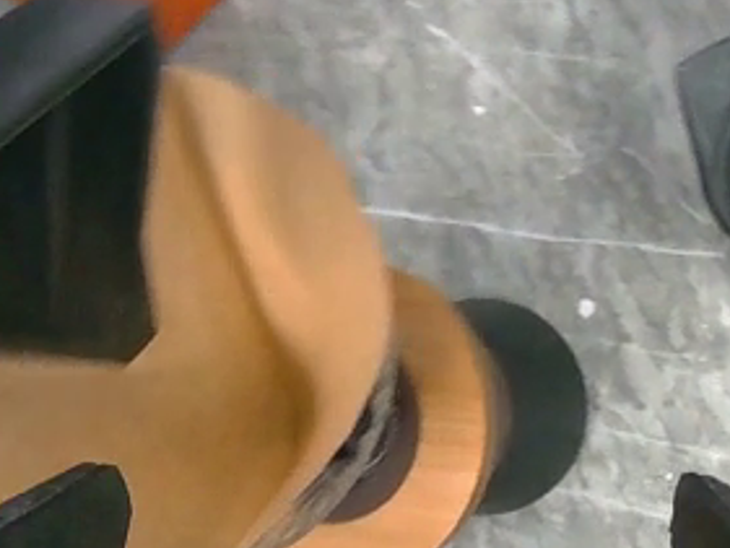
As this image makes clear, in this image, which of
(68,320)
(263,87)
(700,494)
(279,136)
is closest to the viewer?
(700,494)

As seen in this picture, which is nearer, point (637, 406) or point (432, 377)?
point (432, 377)

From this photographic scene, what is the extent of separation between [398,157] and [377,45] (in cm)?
5.2

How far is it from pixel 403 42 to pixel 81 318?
30.1cm

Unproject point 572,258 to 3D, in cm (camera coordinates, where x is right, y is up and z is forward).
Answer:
(8.6, 0.6, 41.9)

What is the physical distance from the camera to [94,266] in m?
0.192

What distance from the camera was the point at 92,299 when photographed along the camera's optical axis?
19.4 cm

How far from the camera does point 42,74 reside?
15.0 cm

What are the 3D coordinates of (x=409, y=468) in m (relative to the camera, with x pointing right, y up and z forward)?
(0.013, -0.056, 0.289)

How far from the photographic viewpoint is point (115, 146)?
0.595 feet

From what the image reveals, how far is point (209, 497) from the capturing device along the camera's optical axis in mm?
245

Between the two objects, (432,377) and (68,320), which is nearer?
(68,320)

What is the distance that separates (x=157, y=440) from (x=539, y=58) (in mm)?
261

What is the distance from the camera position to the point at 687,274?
1.305 ft

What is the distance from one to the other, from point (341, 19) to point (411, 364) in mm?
236

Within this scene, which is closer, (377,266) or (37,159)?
(37,159)

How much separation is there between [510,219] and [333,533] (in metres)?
0.183

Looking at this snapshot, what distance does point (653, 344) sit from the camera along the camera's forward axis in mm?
401

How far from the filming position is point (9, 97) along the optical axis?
145mm

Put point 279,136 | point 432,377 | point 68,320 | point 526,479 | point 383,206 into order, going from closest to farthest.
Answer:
point 68,320 → point 279,136 → point 432,377 → point 526,479 → point 383,206

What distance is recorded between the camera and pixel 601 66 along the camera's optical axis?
1.384 ft

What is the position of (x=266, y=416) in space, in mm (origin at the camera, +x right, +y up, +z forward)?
(-26, -39, 275)

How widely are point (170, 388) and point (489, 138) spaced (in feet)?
0.755
